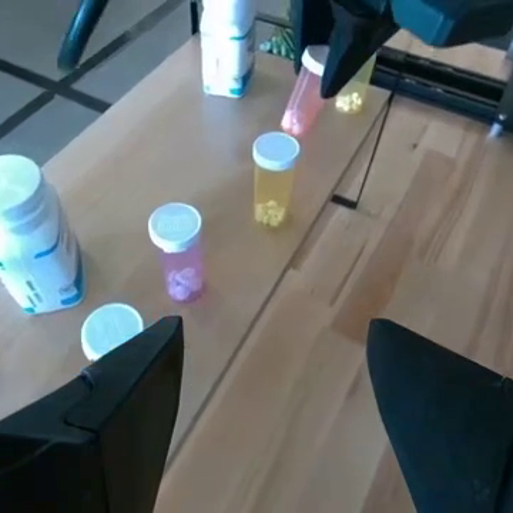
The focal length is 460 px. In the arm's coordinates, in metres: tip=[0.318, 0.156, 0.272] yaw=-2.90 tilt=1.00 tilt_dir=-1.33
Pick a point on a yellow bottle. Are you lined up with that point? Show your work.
Yellow bottle: pixel (275, 148)
Going straight down, the gripper lands: below the image
Offset right in the image: about 0.008 m
Offset up in the image: about 0.162 m
Image right, in the arm's axes = (cos(yaw), sin(yaw)) = (cos(-2.90), sin(-2.90)) = (-0.971, -0.239)
Image up, in the arm's axes = (-sin(yaw), cos(yaw)) = (0.239, -0.971)
Move = offset right * image right + offset up * image up = 0.008 * (-0.971, -0.239) + 0.162 * (0.239, -0.971) = (0.031, -0.159) m
Goal = tip + move = (0.318, 0.156) + (0.031, -0.159) = (0.349, -0.003) m
Distance to move = sqrt(0.031^2 + (-0.159)^2) = 0.162 m
Lined up (within 0.02 m)? 0.162 >= 0.02, so no
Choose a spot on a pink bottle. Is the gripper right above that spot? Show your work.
Pink bottle: pixel (174, 223)
Going straight down, the gripper lands: below the image
Offset right in the image: about -0.045 m
Offset up in the image: about 0.105 m
Image right, in the arm's axes = (cos(yaw), sin(yaw)) = (cos(-2.90), sin(-2.90)) = (-0.971, -0.239)
Image up, in the arm's axes = (-sin(yaw), cos(yaw)) = (0.239, -0.971)
Move = offset right * image right + offset up * image up = -0.045 * (-0.971, -0.239) + 0.105 * (0.239, -0.971) = (0.069, -0.091) m
Goal = tip + move = (0.318, 0.156) + (0.069, -0.091) = (0.387, 0.065) m
Distance to move = sqrt(0.069^2 + (-0.091)^2) = 0.114 m
Lined up (within 0.02 m)? 0.114 >= 0.02, so no
